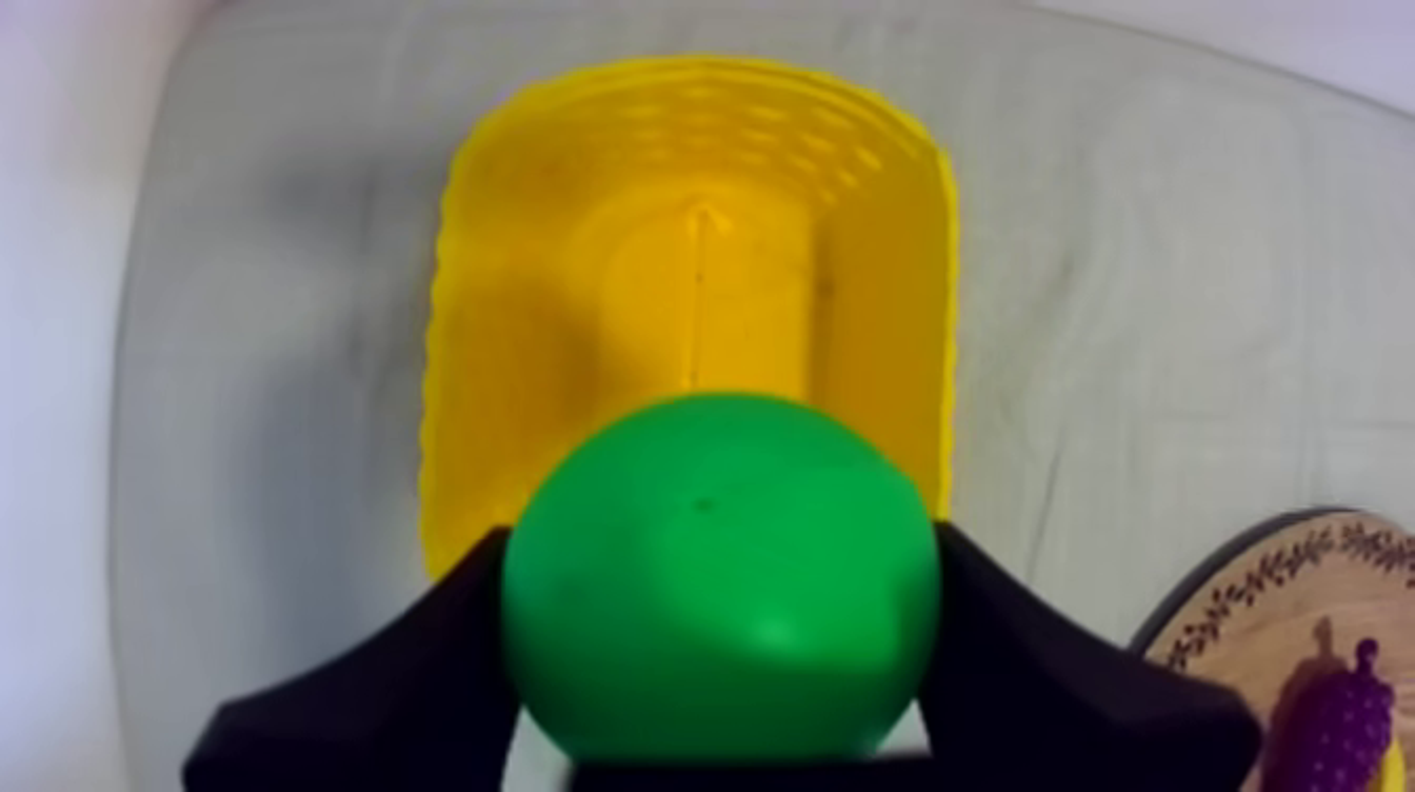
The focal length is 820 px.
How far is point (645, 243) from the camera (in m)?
0.382
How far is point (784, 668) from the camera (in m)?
0.100
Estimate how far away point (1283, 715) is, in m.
0.372
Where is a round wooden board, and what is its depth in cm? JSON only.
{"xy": [1308, 582], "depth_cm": 36.9}
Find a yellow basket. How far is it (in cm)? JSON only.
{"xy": [700, 236], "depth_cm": 38.4}
